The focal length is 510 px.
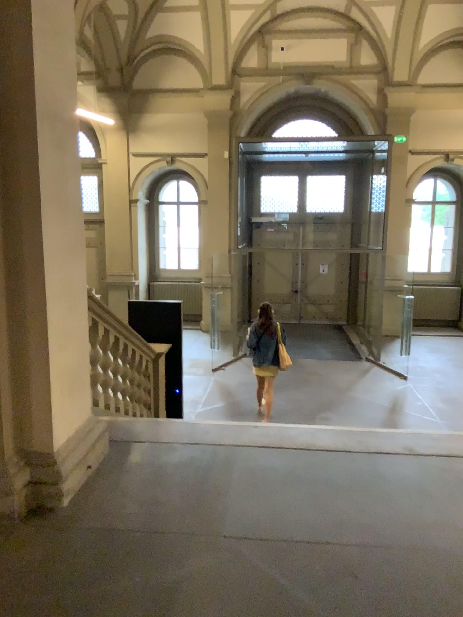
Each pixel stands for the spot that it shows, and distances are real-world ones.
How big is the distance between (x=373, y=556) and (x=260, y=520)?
57 centimetres

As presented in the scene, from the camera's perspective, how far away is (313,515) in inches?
103

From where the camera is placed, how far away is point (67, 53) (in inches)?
101

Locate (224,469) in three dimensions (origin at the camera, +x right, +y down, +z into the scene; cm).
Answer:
(-5, 100, 309)

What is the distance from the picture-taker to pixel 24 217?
8.45 ft

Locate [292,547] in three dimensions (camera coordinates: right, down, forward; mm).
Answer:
(276, 1120, 2359)

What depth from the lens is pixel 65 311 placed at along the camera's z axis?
2.82 metres

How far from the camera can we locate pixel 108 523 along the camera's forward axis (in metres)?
2.54

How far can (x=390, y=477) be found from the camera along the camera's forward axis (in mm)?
3016

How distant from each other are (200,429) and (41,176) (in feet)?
6.75

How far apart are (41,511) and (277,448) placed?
1.51m

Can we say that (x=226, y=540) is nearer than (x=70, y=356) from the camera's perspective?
Yes

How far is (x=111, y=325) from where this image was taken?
447cm

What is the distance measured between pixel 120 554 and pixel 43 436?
29.9 inches

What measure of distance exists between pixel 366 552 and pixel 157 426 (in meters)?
1.85

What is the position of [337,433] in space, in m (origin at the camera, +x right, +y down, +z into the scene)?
(0.74, 0.90, 3.59)

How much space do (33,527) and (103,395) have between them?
7.15 feet

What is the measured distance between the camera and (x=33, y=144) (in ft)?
8.32

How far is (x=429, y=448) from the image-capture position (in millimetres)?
3354
